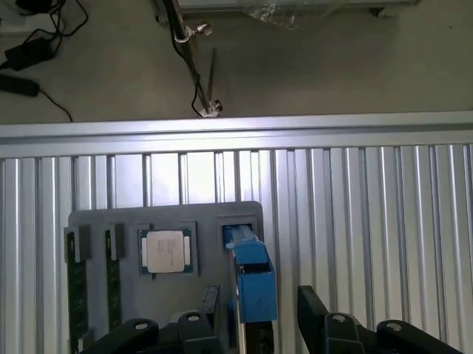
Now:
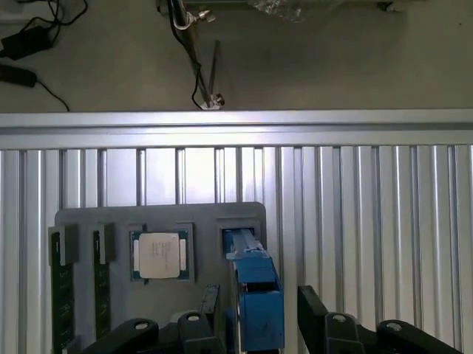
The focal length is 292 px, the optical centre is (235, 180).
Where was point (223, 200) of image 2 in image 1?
[223, 200]
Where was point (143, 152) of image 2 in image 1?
[148, 157]
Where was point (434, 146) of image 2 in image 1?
[417, 146]
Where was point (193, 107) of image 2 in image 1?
[193, 114]
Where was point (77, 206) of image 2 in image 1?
[89, 208]
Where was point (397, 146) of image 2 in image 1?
[382, 147]
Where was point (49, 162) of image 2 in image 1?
[62, 168]
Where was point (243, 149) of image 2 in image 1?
[240, 152]
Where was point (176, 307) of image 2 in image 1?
[181, 299]
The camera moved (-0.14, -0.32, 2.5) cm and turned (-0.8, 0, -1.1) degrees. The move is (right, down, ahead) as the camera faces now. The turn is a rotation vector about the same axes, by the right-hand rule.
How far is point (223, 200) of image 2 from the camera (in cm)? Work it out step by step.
Same point in image 1: (223, 200)
Lens distortion: small
Corrected for the turn = (223, 200) rotated by (0.8, 0, 1.1) degrees = (223, 196)
Shift in y = 196 − 200 = -4 px, too small to triangulate
Depth ≈ 29.1 cm
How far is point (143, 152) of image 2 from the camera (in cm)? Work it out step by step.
Same point in image 1: (148, 157)
Lens distortion: small
Corrected for the turn = (148, 157) rotated by (0.8, 0, 1.1) degrees = (148, 151)
Shift in x = 148 − 143 = 5 px, too small to triangulate
Depth ≈ 29.5 cm
